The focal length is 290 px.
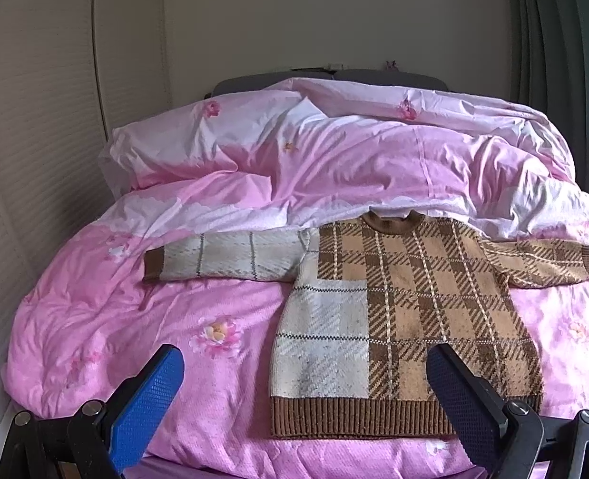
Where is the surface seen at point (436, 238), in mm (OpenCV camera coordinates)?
(281, -6, 532)

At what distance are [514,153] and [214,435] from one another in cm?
90.3

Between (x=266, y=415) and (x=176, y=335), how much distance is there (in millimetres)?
172

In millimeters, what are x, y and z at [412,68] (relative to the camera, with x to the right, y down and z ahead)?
(938, -1412, 1954)

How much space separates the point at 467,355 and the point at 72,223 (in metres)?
1.719

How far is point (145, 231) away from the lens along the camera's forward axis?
64.2cm

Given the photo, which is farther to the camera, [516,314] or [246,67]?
[246,67]

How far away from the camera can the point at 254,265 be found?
1.639 feet

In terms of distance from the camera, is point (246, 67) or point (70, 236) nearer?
point (70, 236)

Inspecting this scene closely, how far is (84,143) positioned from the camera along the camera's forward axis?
50.78 inches

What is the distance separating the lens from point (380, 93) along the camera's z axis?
72.1 centimetres

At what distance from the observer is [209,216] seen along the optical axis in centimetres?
64.5

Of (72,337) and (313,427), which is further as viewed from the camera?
(72,337)

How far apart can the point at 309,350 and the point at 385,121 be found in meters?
0.654

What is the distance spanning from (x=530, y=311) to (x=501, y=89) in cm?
252.5

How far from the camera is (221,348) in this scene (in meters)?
0.363

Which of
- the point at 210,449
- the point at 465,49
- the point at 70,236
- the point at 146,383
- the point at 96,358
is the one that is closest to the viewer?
the point at 146,383

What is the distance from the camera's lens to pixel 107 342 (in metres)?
0.405

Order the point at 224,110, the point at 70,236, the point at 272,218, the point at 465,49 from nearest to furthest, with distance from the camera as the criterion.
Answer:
1. the point at 272,218
2. the point at 224,110
3. the point at 70,236
4. the point at 465,49

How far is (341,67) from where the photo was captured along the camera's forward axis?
2.032 meters

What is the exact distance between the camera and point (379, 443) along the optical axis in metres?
0.269

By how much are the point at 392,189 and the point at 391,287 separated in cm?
29.2

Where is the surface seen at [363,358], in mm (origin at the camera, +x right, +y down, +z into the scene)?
(85, 147, 336)
